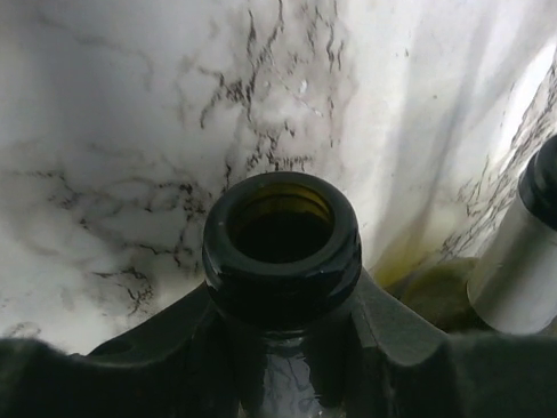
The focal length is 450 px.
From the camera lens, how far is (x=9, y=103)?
8.6cm

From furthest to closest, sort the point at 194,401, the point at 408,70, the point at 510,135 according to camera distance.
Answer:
the point at 510,135 > the point at 408,70 > the point at 194,401

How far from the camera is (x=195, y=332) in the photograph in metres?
0.083

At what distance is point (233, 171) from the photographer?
12.3 centimetres

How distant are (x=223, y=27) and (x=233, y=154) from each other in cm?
3.5

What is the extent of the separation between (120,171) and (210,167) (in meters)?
0.022

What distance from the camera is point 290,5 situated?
3.73 inches

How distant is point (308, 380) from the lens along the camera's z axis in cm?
10.6

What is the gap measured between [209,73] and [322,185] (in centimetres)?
3.5

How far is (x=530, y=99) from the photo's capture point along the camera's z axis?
0.162m

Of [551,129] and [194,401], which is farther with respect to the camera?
[551,129]

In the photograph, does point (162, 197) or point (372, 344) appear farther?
point (162, 197)

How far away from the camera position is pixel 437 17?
0.375 ft

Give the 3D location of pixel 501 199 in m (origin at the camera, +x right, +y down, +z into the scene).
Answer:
(0.112, -0.005, 0.215)

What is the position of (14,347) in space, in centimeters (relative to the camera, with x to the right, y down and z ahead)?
(-2.1, 1.1, 3.7)

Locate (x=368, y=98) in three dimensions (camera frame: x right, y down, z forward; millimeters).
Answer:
(25, -31, 125)

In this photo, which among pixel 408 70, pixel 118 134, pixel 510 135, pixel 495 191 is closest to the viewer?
pixel 118 134

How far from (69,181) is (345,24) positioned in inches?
2.86

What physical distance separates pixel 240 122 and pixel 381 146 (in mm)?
53

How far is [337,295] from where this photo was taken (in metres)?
0.089

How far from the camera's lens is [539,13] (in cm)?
13.0

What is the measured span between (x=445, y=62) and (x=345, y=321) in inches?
3.31

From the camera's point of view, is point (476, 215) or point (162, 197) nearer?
point (162, 197)
